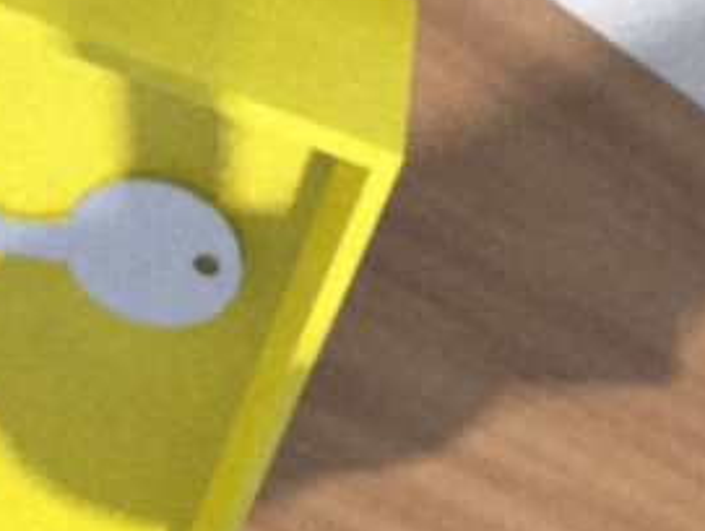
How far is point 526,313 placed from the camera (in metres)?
0.161

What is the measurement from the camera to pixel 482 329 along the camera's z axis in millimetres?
164

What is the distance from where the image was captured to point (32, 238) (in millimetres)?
154

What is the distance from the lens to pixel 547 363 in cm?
16.7

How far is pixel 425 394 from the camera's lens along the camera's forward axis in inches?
6.80

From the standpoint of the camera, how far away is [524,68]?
5.46 inches

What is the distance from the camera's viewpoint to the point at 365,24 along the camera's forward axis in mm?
123

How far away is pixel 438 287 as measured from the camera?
0.525ft
